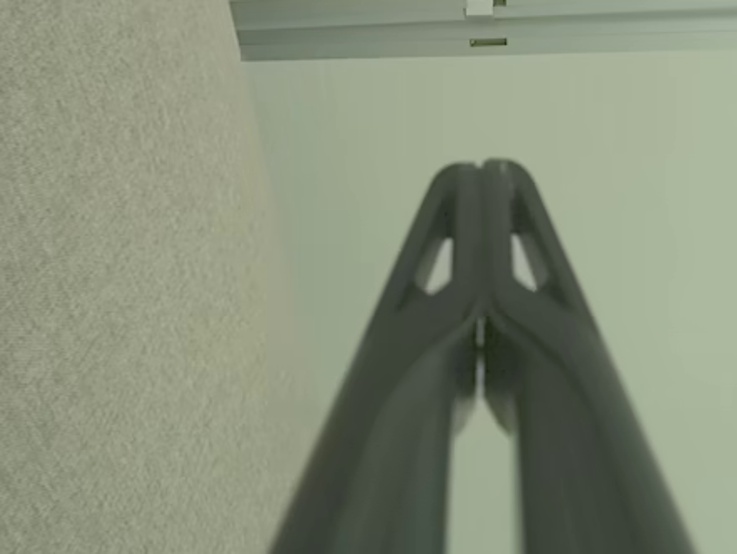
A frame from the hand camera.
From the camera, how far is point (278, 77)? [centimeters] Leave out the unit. 76.4
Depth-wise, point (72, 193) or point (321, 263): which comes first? point (72, 193)
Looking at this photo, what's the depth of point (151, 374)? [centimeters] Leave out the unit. 31.3
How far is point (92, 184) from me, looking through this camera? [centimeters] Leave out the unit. 26.8
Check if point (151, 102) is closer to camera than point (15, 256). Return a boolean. False
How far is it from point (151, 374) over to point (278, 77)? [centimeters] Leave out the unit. 50.3
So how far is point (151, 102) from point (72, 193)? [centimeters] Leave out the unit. 6.4
